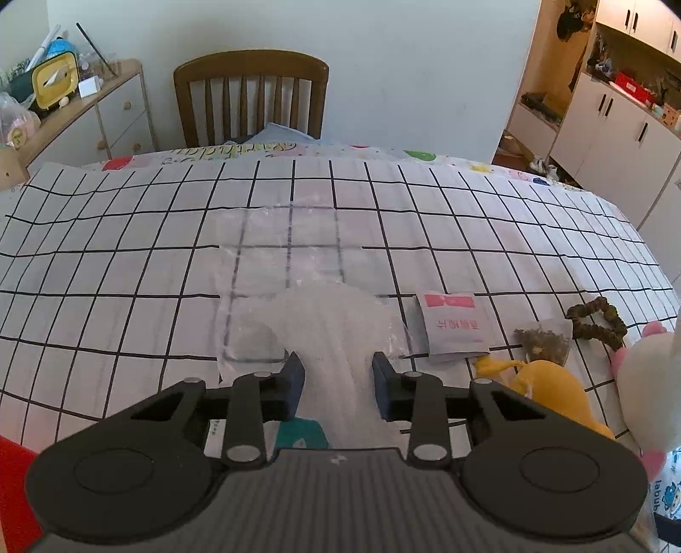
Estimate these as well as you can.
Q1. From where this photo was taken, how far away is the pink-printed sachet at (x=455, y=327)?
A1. 201 millimeters

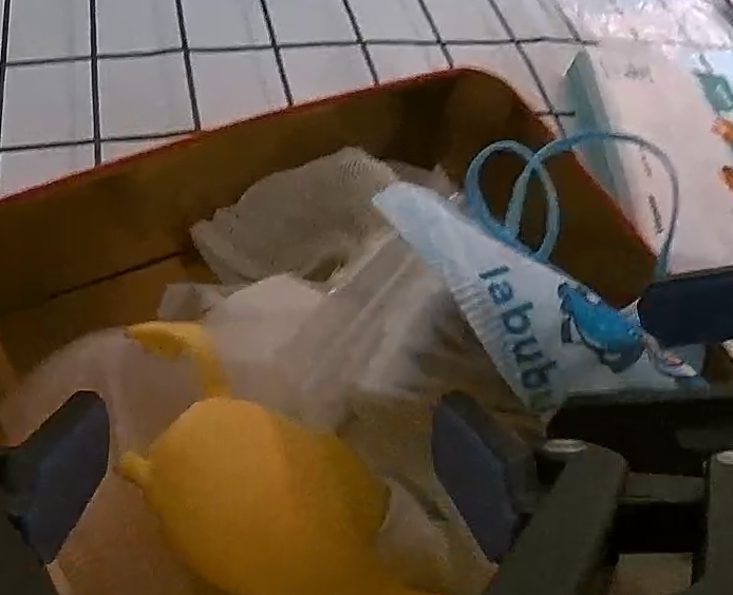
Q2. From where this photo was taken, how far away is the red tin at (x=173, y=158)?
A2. 206 millimeters

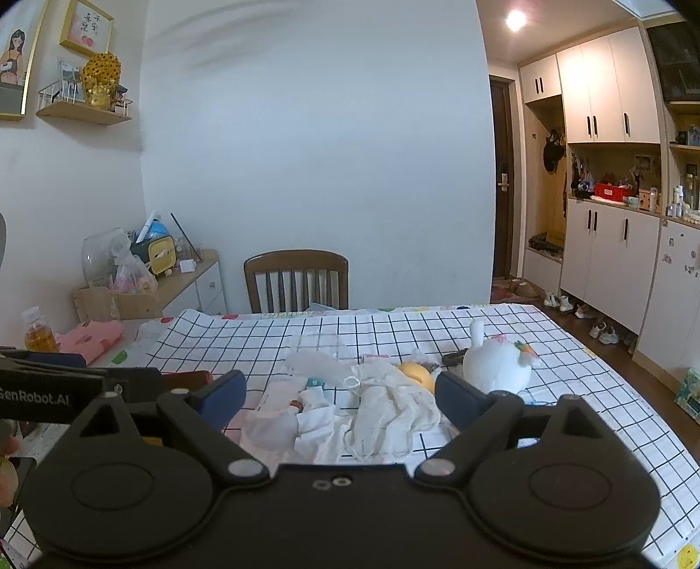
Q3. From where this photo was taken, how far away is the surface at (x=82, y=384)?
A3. 108 millimeters

